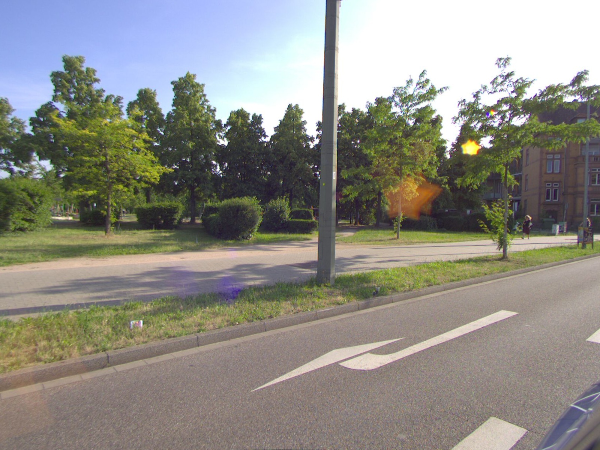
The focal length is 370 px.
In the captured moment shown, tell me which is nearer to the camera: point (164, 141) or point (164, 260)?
point (164, 260)

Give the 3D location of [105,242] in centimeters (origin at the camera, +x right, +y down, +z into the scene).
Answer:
(-785, 68, 1465)

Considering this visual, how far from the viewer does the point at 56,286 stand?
6693mm

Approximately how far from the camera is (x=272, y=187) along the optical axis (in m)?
43.0

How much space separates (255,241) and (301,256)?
241 inches

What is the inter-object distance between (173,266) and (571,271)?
11.7m

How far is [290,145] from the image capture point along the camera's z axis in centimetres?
3538

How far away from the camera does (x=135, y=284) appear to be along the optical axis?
7.14 m

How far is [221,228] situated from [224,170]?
51.6 ft

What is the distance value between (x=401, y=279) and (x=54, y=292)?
275 inches

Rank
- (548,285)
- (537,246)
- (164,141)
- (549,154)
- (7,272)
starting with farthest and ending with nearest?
1. (549,154)
2. (164,141)
3. (537,246)
4. (548,285)
5. (7,272)

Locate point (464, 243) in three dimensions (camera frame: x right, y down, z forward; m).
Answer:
(8.56, 0.92, 19.86)

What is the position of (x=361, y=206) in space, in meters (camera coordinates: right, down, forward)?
(7.90, -2.34, 48.82)

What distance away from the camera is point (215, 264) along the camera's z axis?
977 cm

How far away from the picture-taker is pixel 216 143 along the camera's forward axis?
3188cm

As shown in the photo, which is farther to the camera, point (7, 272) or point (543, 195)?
point (543, 195)

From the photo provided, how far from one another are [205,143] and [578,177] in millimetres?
47450

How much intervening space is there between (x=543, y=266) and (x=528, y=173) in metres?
53.3

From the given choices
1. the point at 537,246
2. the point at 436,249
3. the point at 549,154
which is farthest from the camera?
the point at 549,154

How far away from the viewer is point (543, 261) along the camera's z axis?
1349 cm

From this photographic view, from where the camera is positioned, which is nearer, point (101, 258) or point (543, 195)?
point (101, 258)

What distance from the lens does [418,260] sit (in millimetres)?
12419

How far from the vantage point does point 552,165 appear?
181 ft
